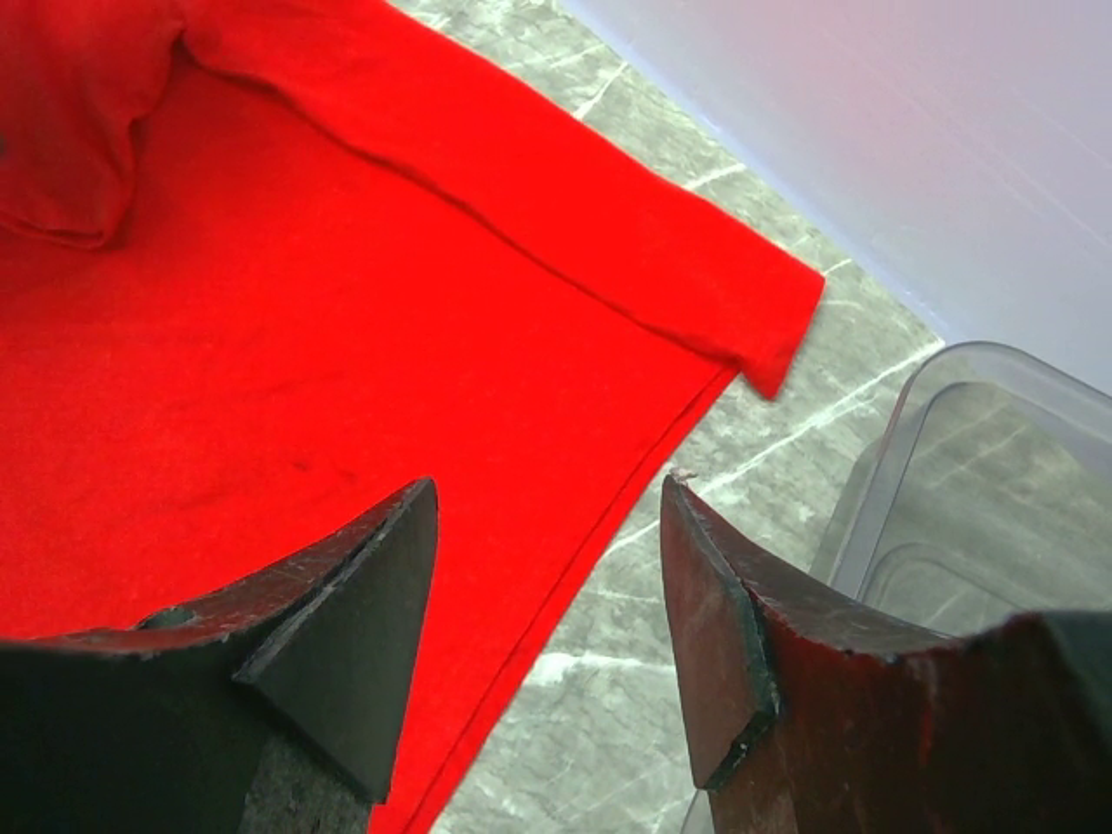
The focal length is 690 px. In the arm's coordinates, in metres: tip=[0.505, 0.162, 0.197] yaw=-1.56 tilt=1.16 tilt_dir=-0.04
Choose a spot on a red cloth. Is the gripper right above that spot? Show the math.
Red cloth: pixel (353, 270)
Spot straight below the gripper: (515, 558)
Error right in the image: about -0.086 m
Error up in the image: about 0.142 m
Image right, in the arm's axes = (cos(yaw), sin(yaw)) = (cos(-1.56), sin(-1.56)) = (0.011, -1.000)
Image up, in the arm's axes = (-sin(yaw), cos(yaw)) = (1.000, 0.011)
Move = error right * image right + error up * image up = -0.086 * (0.011, -1.000) + 0.142 * (1.000, 0.011) = (0.141, 0.088) m
Target = tip + move = (0.505, 0.162) + (0.141, 0.088) = (0.646, 0.250) m
Length of the move = sqrt(0.141^2 + 0.088^2) = 0.166 m
Lined up (within 0.02 m)? 0.166 >= 0.02, so no
